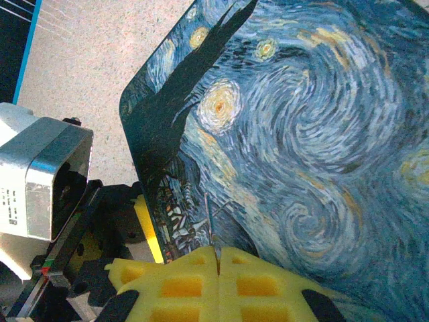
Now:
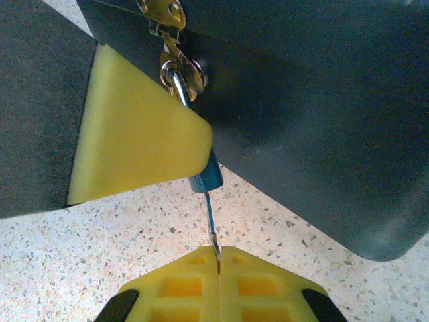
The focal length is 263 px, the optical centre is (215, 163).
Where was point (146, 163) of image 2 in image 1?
out of view
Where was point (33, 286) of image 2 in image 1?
out of view
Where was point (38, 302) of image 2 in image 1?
out of view
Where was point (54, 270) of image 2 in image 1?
out of view
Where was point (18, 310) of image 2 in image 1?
out of view
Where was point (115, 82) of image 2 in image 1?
out of view
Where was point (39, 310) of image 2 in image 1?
out of view
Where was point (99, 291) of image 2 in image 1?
out of view
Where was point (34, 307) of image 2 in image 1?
out of view
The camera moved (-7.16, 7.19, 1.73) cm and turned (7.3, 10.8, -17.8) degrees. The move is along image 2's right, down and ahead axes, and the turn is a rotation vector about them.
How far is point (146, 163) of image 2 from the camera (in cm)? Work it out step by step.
Same point in image 1: out of view, so can't triangulate
Estimated depth ~ 6.5 cm
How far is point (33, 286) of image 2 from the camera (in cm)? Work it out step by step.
Same point in image 1: out of view, so can't triangulate
Estimated depth ~ 18.7 cm
